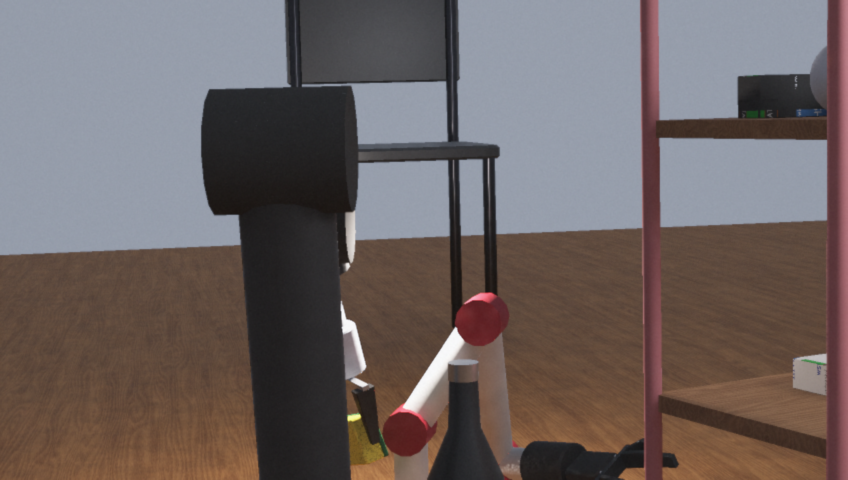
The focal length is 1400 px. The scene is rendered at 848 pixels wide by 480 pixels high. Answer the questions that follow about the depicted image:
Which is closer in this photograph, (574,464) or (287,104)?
(287,104)

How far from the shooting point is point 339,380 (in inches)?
47.99

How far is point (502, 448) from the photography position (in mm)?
1878

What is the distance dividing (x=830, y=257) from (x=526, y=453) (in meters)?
0.82

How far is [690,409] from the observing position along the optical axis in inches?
50.27

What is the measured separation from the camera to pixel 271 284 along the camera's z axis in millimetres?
1170

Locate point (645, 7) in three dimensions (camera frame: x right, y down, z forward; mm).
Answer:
(203, -213, 1282)

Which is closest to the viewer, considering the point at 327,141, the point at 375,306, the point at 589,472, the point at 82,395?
the point at 327,141

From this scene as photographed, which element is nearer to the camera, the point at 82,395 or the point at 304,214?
the point at 304,214

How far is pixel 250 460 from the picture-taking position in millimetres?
2208

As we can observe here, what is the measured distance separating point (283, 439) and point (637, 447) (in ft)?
2.33

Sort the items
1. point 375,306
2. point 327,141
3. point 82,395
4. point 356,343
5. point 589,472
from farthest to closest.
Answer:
point 375,306, point 82,395, point 589,472, point 356,343, point 327,141

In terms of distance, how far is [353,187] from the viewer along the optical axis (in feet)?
3.86

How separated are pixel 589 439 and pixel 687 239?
131.27 inches

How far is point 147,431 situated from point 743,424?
1438mm

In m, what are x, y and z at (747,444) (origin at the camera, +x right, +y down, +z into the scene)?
(0.514, 0.325, 2.230)

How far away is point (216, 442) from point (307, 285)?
1225mm

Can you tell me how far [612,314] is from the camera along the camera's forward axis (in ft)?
11.90

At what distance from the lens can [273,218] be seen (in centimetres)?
115.0

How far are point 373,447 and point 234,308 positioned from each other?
229.5 centimetres

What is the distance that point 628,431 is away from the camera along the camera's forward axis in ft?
7.67

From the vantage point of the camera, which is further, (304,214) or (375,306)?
(375,306)

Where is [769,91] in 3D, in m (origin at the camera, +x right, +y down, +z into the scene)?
(0.305, -0.131, 1.240)
